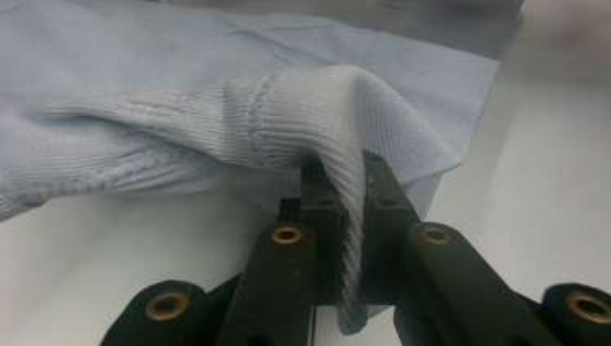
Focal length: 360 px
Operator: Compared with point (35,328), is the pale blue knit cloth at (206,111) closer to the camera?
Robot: yes
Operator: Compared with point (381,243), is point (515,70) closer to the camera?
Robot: no
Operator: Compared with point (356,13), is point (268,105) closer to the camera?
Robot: yes
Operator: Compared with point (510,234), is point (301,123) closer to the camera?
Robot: yes
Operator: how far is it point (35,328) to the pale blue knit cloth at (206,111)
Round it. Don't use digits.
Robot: fifteen centimetres
